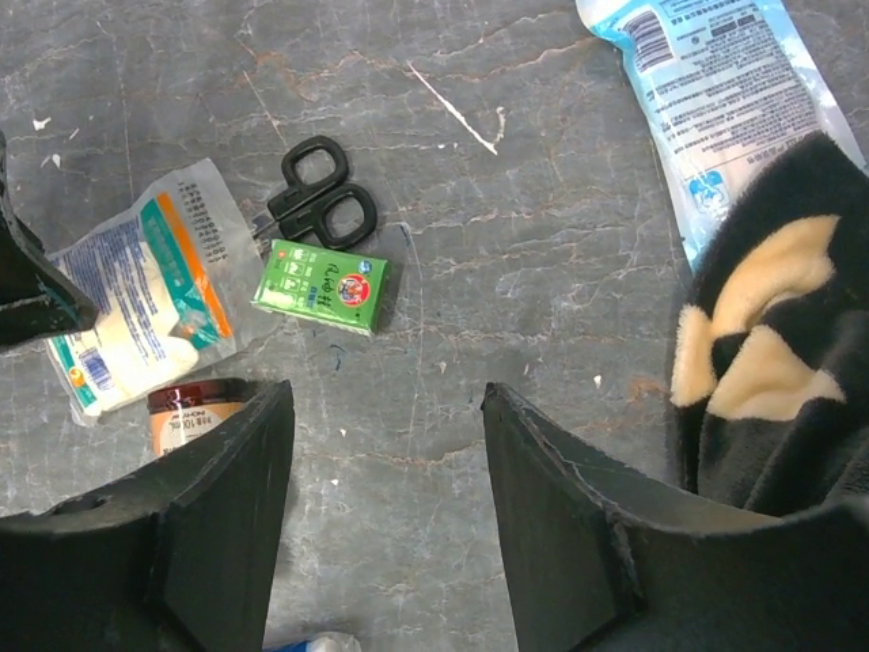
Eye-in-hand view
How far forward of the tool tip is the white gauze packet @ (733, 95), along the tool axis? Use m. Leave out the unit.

0.170

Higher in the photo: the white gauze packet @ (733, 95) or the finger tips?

the white gauze packet @ (733, 95)

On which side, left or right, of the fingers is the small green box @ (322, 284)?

left

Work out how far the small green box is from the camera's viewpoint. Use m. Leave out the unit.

0.275

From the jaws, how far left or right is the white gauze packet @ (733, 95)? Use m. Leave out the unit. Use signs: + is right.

0.158

